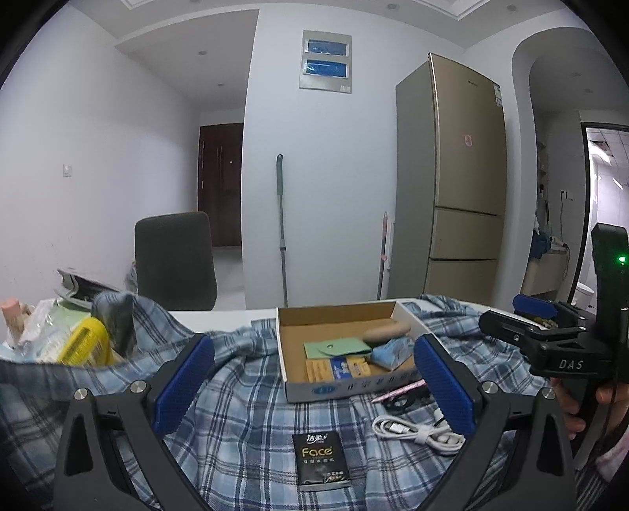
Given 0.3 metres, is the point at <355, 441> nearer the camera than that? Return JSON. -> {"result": true}
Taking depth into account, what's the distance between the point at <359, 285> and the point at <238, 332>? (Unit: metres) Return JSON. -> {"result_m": 1.28}
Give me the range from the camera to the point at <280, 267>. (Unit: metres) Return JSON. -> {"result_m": 1.50}
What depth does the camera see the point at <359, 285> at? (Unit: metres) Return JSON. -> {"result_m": 1.60}
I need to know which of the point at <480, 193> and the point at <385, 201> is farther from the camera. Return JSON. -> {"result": "point at <385, 201>"}
